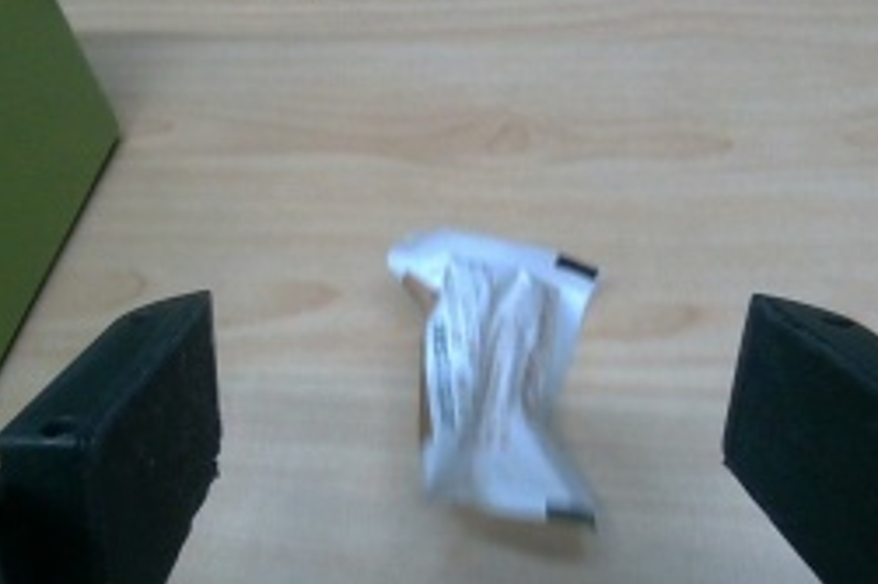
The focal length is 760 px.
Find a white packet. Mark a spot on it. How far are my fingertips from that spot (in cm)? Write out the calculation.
Where the fingertips would meet: at (457, 355), depth ≈ 11.2 cm
White packet: at (505, 292), depth ≈ 15.4 cm
Forward = object depth - fingertip depth = 15.4 - 11.2 = 4.2 cm
Right of the fingertips ≈ 1.3 cm
Down from the fingertips ≈ -1.0 cm
Total distance = sqrt(forward^2 + right^2 + down^2) = sqrt(4.2^2 + 1.3^2 + (-1.0)^2) = 4.5 cm
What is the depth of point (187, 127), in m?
0.236
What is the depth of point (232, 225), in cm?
20.5
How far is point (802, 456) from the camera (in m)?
0.085
